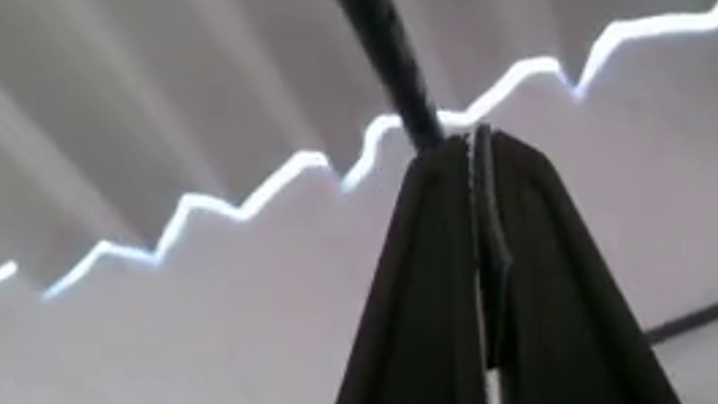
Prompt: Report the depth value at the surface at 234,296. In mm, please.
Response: 1363

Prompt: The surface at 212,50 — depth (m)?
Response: 1.303

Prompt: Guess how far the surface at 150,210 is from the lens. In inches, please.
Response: 59.5

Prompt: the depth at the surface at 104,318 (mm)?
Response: 1423

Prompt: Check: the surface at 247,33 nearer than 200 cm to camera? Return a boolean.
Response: True

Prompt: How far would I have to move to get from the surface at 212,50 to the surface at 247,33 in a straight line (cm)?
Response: 5.9

